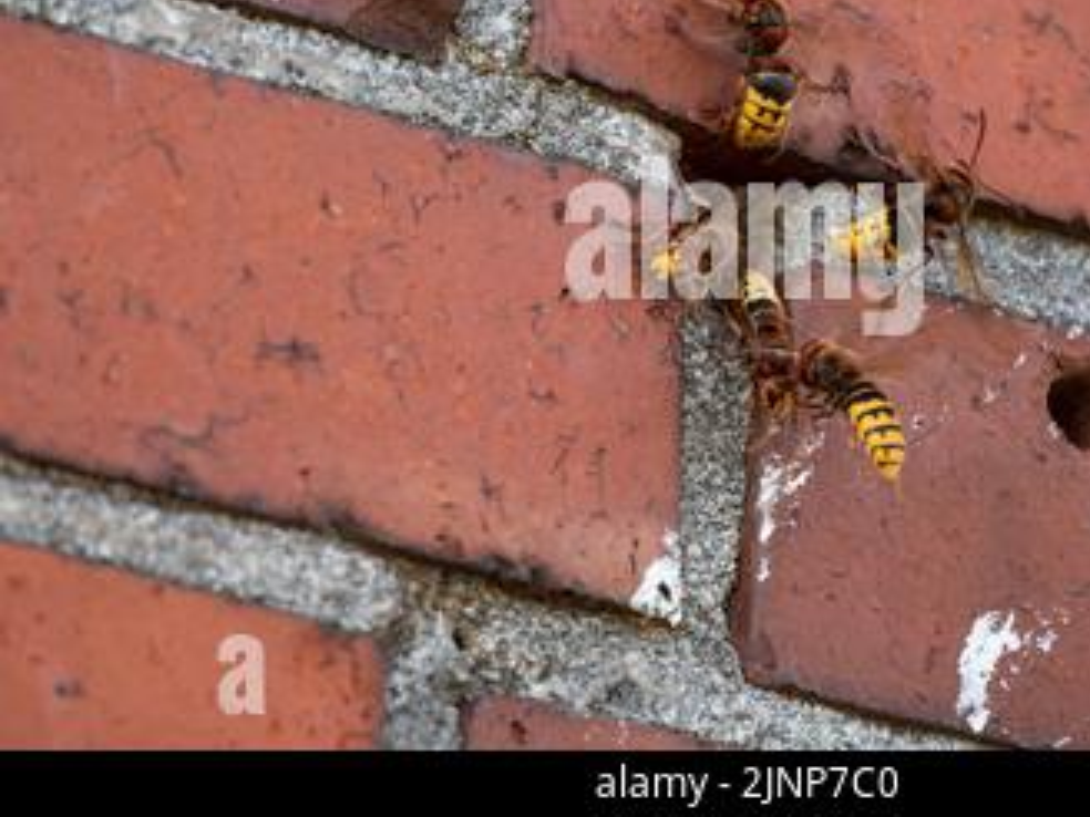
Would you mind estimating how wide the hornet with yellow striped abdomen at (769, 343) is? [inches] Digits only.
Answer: 0.3
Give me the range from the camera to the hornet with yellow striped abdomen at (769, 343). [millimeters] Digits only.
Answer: 665
